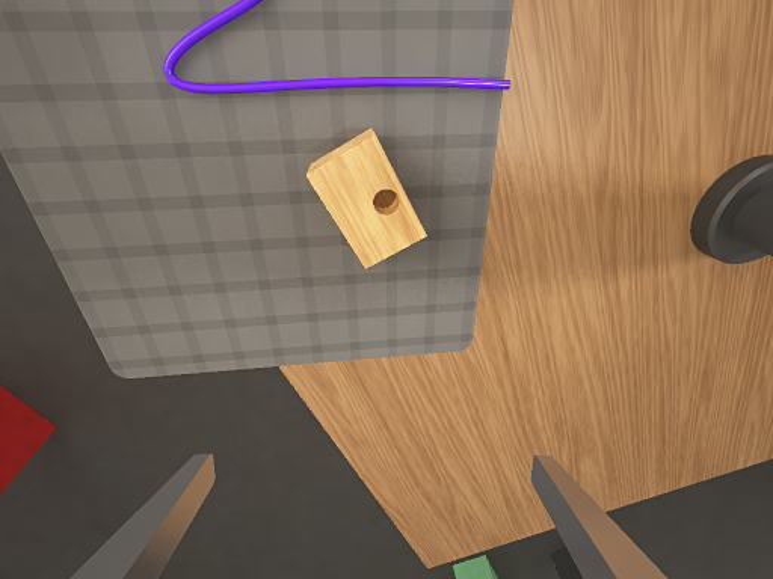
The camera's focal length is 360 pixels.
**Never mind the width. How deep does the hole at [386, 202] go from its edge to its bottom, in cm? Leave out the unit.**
1.7

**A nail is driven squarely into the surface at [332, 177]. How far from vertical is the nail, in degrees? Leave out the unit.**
0

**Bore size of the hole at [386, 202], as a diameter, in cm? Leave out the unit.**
1.7

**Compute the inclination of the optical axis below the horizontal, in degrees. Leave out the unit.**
61

